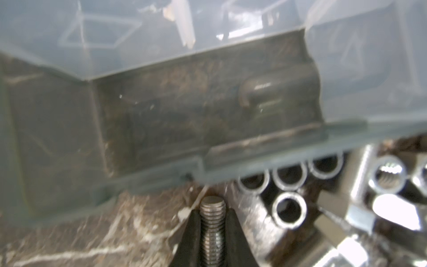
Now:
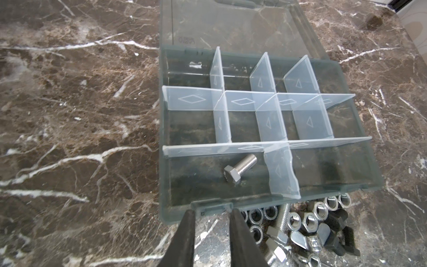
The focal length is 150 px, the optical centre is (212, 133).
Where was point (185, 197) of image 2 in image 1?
[140, 152]
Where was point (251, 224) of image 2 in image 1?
[278, 192]
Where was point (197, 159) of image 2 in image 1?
[150, 75]
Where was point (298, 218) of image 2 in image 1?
[399, 168]
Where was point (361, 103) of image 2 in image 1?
out of view
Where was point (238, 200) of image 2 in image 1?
[247, 145]
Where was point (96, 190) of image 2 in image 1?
out of view
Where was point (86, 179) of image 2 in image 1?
out of view
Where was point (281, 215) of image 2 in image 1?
[353, 167]
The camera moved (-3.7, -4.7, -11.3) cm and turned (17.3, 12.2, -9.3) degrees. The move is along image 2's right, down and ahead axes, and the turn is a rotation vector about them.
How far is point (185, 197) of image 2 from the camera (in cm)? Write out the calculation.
Match in image 1: (140, 152)
Lens distortion: small
Without the rotation = (140, 152) rotated by (-17.3, -12.2, 9.3) degrees = (80, 190)
Disparity in x = 80 − 185 = -105 px
Pixels from centre = 80 − 212 = -132 px
Depth = (focal length × move right − pixels from centre × move ahead) ÷ disparity = (150 × (-3.7) − (-132) × (-11.3)) ÷ (-105) = (-555 − 1491.6) ÷ (-105) = -2046.6 ÷ (-105) = 19.5 cm
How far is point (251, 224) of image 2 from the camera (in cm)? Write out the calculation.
Match in image 1: (278, 192)
Lens distortion: small, but non-square pixels can throw off triangulation
Estimated depth ≈ 19.3 cm
